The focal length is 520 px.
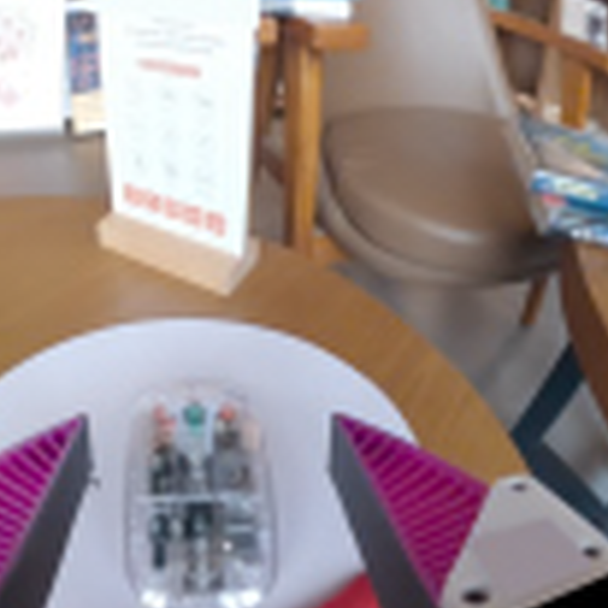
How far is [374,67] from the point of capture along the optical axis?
893mm

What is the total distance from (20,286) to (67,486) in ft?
0.736

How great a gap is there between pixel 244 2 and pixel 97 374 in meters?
0.207

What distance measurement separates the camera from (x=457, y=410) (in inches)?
10.83

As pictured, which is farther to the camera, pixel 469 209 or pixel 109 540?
pixel 469 209

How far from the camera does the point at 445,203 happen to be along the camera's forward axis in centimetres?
65.4

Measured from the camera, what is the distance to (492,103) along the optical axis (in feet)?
3.270

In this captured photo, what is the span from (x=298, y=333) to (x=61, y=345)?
0.450ft

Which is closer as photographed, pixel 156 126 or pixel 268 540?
pixel 268 540

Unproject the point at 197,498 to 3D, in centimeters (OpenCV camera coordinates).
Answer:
(-3.7, 7.5, 18.4)

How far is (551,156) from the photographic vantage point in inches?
17.75

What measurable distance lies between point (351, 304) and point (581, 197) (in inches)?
10.31

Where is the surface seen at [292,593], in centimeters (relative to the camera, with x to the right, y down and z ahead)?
(0.0, 11.9, 18.8)

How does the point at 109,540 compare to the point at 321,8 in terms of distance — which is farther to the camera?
the point at 321,8

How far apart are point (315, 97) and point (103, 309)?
17.26 inches

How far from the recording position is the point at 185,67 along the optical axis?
25.4 cm

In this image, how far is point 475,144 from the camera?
2.729 feet

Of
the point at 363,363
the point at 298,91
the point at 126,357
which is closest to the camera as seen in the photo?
the point at 126,357

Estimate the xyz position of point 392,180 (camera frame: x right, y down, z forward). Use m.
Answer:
(0.124, -0.164, 0.683)

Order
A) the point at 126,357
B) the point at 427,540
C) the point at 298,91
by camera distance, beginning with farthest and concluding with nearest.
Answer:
the point at 298,91 > the point at 126,357 > the point at 427,540

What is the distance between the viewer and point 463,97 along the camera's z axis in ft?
3.191

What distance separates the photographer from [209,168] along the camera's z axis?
29.1cm

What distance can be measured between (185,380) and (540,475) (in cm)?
73.1
